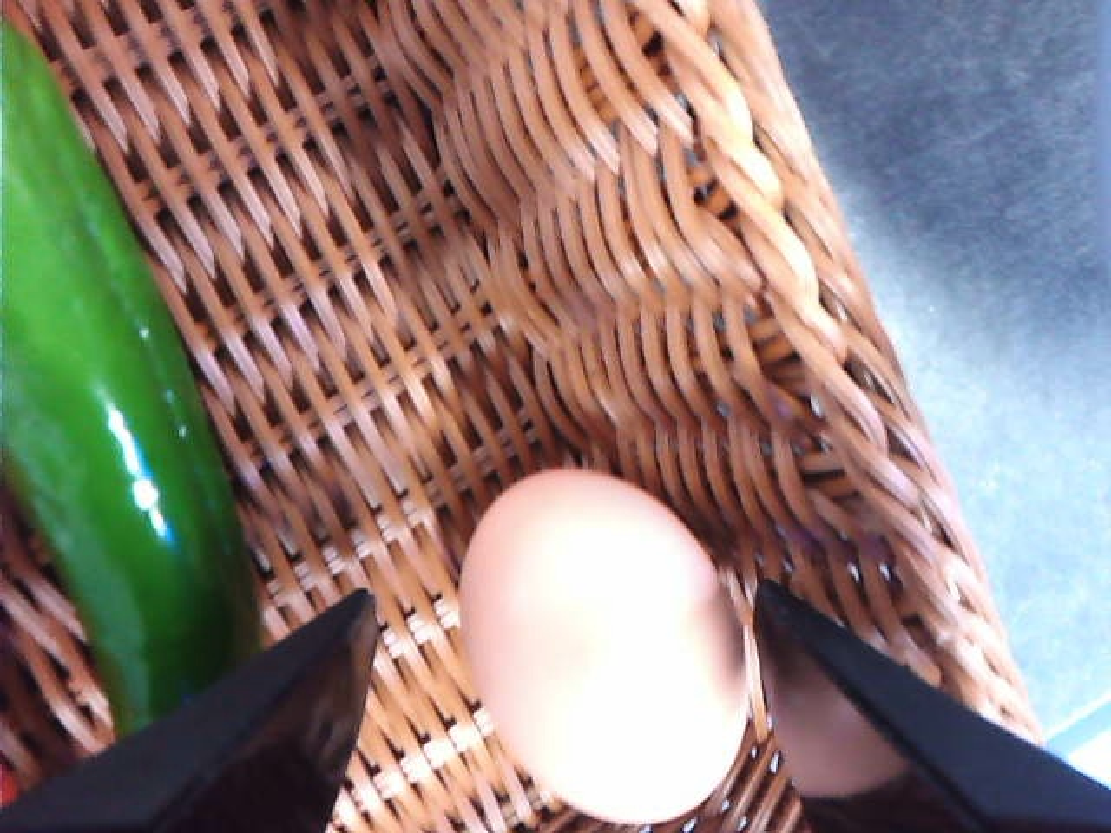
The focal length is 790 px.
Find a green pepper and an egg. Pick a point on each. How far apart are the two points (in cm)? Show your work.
Green pepper: at (113, 467), depth ≈ 10.7 cm
Egg: at (603, 649), depth ≈ 11.9 cm
Difference in the image plane ≈ 7.2 cm
Depth difference = 11.9 − 10.7 = 1.2 cm
Distance = √(difference in the image plane² + depth difference²) = √(7.2² + 1.2²) = 7.3 cm
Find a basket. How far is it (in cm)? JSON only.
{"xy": [479, 243], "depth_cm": 14.3}
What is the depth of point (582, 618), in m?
0.120
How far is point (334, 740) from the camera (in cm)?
10.6
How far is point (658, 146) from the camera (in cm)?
10.6
